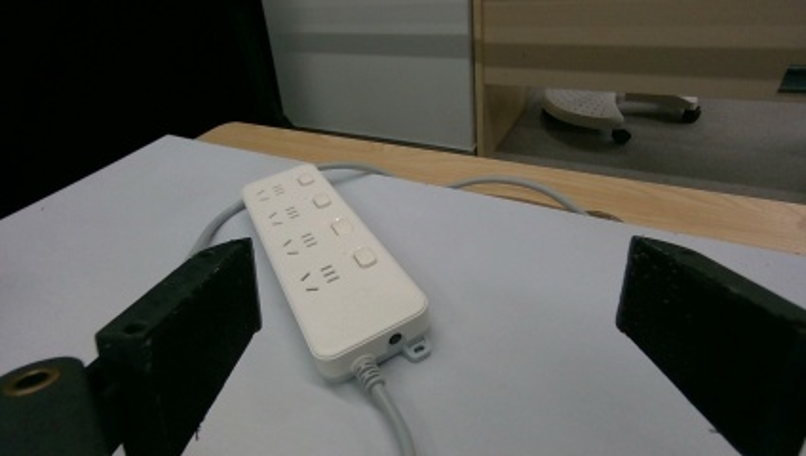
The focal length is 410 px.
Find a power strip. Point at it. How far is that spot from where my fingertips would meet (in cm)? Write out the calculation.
Where the fingertips would meet: pixel (434, 251), depth ≈ 11.2 cm
Power strip: pixel (356, 299), depth ≈ 24.2 cm
Forward = object depth − fingertip depth = 24.2 − 11.2 = 13.0 cm
Right of the fingertips ≈ -3.6 cm
Down from the fingertips ≈ 3.5 cm
Distance = √(forward² + right² + down²) = √(13.0² + (-3.6)² + 3.5²) = 13.9 cm
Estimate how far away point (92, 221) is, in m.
0.41
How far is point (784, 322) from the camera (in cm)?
6.0
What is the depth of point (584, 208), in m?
0.36
